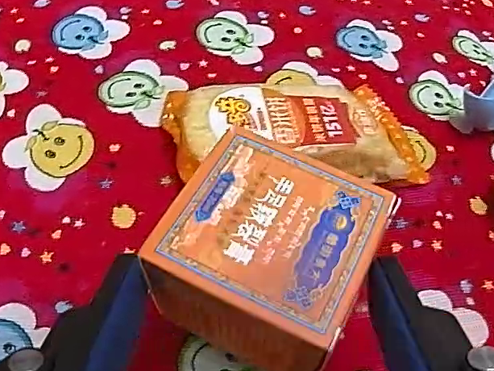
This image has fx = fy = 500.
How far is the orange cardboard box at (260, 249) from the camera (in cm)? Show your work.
True size: about 4.7 cm
Endpoints: (169, 207), (357, 295)
Apparent size = sqrt((357 - 169)^2 + (295 - 207)^2) = 208 px
Depth = focal length * true size / apparent size = 500 * 4.7 / 208 = 11.3 cm
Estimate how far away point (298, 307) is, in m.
0.100
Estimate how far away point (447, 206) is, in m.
0.198
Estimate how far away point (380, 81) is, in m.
0.240
